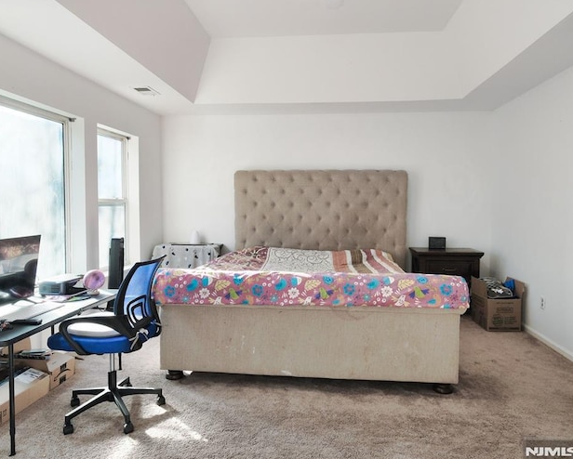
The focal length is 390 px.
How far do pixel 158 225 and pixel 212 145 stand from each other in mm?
1224

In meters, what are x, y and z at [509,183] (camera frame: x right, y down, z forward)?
(2.42, -0.50, 4.24)

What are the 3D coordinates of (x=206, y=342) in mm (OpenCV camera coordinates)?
(-547, 768, 2652)

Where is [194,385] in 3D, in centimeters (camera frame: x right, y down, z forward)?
(-63, 107, 267)

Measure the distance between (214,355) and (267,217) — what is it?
2.31 m

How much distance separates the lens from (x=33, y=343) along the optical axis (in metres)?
3.01

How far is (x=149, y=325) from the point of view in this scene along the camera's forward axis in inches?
94.3

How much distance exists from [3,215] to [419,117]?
14.0 feet

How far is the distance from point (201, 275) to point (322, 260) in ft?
6.47

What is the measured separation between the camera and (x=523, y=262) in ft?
13.0

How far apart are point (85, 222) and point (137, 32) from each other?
166cm

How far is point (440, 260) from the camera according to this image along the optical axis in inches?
170

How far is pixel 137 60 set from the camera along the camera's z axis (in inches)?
117

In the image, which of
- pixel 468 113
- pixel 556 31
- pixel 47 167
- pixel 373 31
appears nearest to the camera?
pixel 556 31

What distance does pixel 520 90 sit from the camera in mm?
3808

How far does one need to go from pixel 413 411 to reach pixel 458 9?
10.9 feet

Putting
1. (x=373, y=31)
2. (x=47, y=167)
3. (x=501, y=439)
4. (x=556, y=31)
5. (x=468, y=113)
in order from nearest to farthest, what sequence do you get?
(x=501, y=439) → (x=556, y=31) → (x=47, y=167) → (x=373, y=31) → (x=468, y=113)

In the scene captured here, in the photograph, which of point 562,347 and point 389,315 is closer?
point 389,315

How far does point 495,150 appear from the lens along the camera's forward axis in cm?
458

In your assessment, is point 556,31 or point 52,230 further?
point 52,230

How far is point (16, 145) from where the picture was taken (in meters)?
2.91

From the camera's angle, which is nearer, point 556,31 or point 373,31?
point 556,31

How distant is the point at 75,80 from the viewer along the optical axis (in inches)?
128
